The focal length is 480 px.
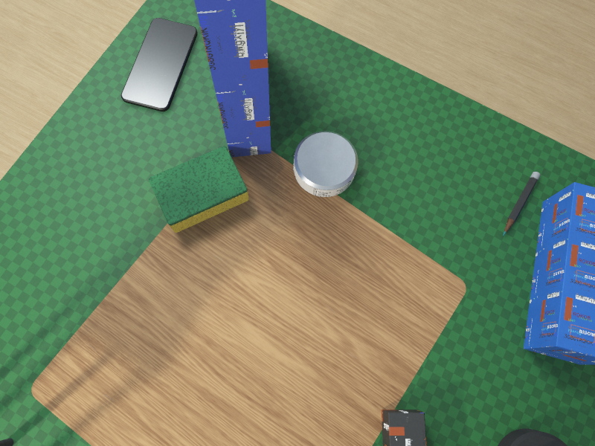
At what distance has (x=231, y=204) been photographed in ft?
2.070

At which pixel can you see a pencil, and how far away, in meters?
[521,201], 0.653 meters

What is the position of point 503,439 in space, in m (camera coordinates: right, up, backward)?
(0.243, -0.255, -0.567)

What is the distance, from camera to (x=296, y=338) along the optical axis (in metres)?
0.599

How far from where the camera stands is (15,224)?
0.627 m

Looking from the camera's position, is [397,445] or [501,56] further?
[501,56]

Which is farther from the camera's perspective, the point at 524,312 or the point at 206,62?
the point at 206,62

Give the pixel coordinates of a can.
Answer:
[325, 163]

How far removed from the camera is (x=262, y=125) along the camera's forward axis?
0.588 m

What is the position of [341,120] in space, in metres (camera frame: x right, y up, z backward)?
(0.062, 0.146, -0.689)

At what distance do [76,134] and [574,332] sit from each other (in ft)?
2.215

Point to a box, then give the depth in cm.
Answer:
(564, 278), 55.6 cm

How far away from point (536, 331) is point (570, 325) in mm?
50

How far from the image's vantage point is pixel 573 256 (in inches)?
22.20

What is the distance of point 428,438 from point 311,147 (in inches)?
15.20

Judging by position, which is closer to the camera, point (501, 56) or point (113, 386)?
point (113, 386)

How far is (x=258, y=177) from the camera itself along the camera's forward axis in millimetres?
658

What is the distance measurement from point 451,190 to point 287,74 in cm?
28.8

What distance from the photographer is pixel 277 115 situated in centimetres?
68.7

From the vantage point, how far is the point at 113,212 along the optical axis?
2.090ft

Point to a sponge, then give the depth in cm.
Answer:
[199,189], 60.8 cm
